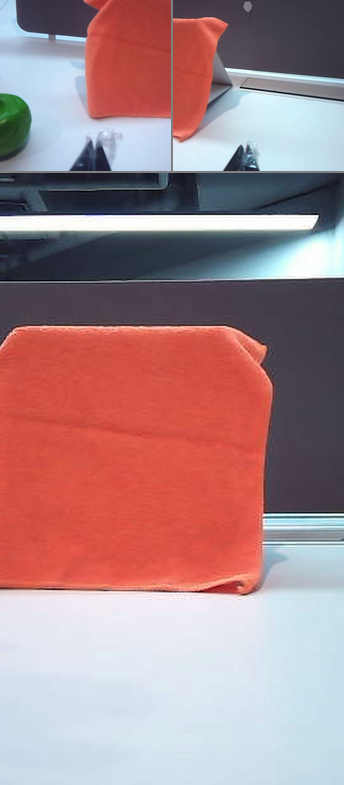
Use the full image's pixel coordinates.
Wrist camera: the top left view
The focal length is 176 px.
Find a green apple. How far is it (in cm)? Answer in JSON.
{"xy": [4, 124], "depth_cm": 20.8}
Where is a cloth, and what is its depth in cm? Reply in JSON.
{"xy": [143, 62], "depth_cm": 34.6}
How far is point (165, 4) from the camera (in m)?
0.33
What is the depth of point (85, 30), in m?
0.60
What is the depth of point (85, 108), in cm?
35.2
